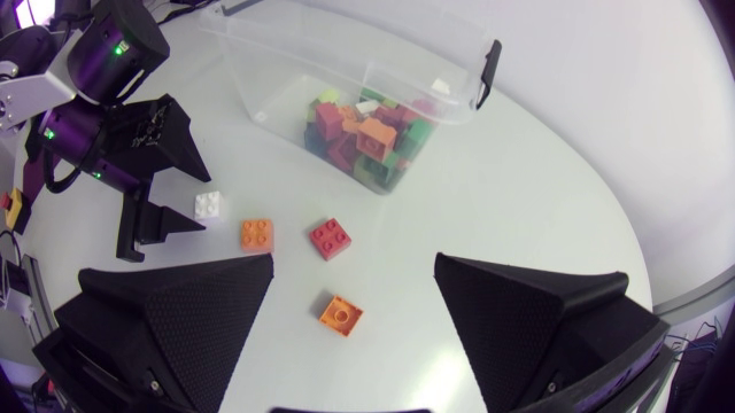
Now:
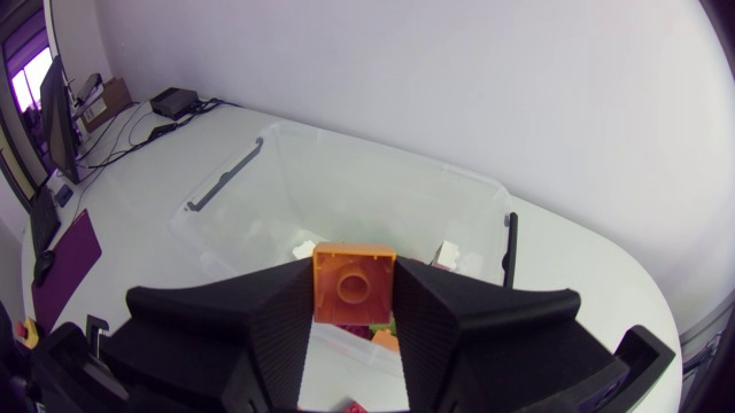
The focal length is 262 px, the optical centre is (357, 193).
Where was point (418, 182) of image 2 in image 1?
[419, 21]
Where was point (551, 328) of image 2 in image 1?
on the gripper
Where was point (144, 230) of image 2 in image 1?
[152, 81]
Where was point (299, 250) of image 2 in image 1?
[302, 80]
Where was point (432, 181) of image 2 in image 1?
[431, 20]
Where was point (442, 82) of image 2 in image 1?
out of view
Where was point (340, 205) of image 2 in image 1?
[347, 44]
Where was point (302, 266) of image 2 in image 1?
on the gripper
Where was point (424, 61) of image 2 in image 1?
out of view
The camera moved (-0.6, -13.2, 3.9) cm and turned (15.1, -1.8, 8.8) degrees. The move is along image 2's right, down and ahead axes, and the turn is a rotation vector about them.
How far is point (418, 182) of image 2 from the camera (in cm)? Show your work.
Same point in image 1: (419, 21)
Lens distortion: too large to triangulate
Depth by eye ~ 26.1 cm
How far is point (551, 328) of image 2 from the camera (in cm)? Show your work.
Same point in image 1: it moves with the camera, so can't triangulate
Depth by eye ~ 3.7 cm
